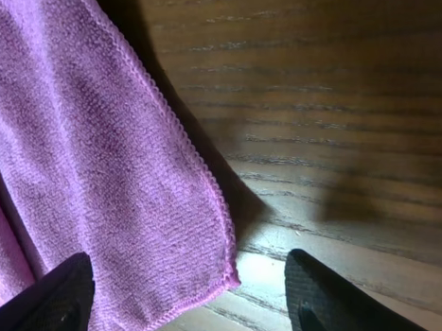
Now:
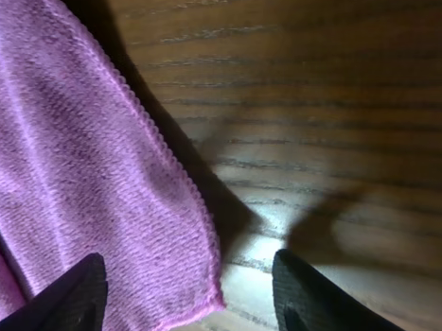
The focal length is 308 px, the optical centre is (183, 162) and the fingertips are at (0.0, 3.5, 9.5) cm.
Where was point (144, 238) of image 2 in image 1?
[162, 227]
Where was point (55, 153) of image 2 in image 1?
[87, 146]
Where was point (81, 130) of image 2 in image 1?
[112, 126]
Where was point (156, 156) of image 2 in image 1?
[180, 151]
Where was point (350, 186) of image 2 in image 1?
[353, 181]
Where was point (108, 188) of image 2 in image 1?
[131, 180]
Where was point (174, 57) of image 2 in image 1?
[200, 64]
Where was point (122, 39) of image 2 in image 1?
[154, 47]
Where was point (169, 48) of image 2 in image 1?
[196, 56]
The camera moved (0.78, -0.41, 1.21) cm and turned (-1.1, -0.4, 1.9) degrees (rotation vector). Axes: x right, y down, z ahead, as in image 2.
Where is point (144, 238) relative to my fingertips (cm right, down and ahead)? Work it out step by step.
Match in image 1: (162, 227)
Lens distortion: small
With the camera's turn undone = (162, 227) rotated by (1.1, 0.4, -1.9) degrees = (166, 221)
Disparity in x = 166 − 144 = 22 px
Pixels from centre = 166 − 183 = -17 px
Depth = (focal length × move right − pixels from centre × move ahead) ÷ disparity = (308 × 0.78 − (-17) × 1.21) ÷ 22 = (240.24 − (-20.57)) ÷ 22 = 260.81 ÷ 22 = 11.9 cm
Right of the camera = (x − centre x) × depth ÷ focal length = (144 − 183) × 11.9 ÷ 308 = -1.5 cm
Down from the camera = (y − centre y) × depth ÷ focal length = (238 − 162) × 11.9 ÷ 308 = 2.9 cm
From the fingertips = (right, down, depth) − fingertips = (-1.5, 2.9, 11.9) − (0.0, 3.5, 9.5) = (-1.5, -0.6, 2.4) cm
Between the fingers? no
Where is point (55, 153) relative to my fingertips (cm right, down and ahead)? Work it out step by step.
Match in image 1: (87, 146)
Lens distortion: small
With the camera's turn undone = (87, 146) rotated by (1.1, 0.4, -1.9) degrees = (89, 143)
Disparity in x = 89 − 55 = 34 px
Pixels from centre = 89 − 183 = -94 px
Depth = (focal length × move right − pixels from centre × move ahead) ÷ disparity = (308 × 0.78 − (-94) × 1.21) ÷ 34 = (240.24 − (-113.74)) ÷ 34 = 353.98 ÷ 34 = 10.4 cm
Right of the camera = (x − centre x) × depth ÷ focal length = (55 − 183) × 10.4 ÷ 308 = -4.3 cm
Down from the camera = (y − centre y) × depth ÷ focal length = (153 − 162) × 10.4 ÷ 308 = -0.3 cm
From the fingertips = (right, down, depth) − fingertips = (-4.3, -0.3, 10.4) − (0.0, 3.5, 9.5) = (-4.3, -3.8, 0.9) cm
Between the fingers? no
